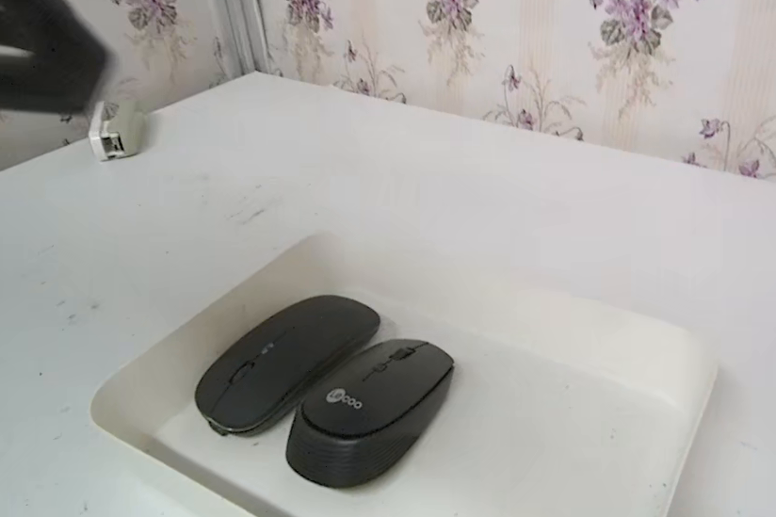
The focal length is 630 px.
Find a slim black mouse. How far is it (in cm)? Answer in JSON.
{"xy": [370, 406], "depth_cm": 31.6}
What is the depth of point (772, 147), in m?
0.597
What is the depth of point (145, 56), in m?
0.779
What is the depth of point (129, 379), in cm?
33.7
